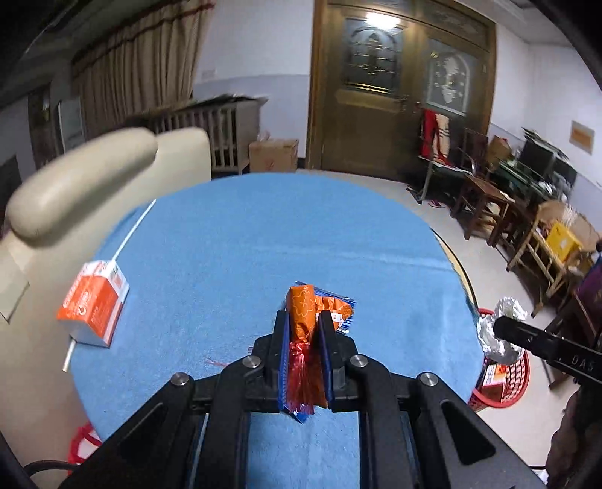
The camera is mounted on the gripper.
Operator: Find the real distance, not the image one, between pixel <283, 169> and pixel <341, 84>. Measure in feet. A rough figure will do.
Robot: It's about 4 feet.
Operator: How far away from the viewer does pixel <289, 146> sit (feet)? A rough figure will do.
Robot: 7 feet.
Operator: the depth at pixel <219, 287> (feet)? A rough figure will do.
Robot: Estimated at 1 foot.
